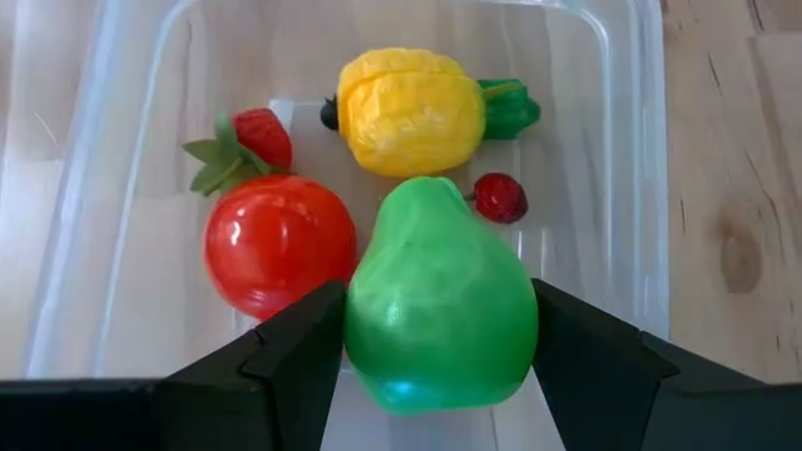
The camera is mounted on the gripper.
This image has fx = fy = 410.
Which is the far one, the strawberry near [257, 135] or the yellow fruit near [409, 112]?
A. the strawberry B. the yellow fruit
A.
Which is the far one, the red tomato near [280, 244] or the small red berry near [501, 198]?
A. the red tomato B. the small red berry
B.
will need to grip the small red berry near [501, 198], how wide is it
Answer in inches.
0.8 inches
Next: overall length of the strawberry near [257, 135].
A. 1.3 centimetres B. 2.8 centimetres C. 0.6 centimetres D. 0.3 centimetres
B.
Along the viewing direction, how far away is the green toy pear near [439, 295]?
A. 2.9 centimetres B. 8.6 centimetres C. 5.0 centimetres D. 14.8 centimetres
B.
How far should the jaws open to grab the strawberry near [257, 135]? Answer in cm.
1.6 centimetres
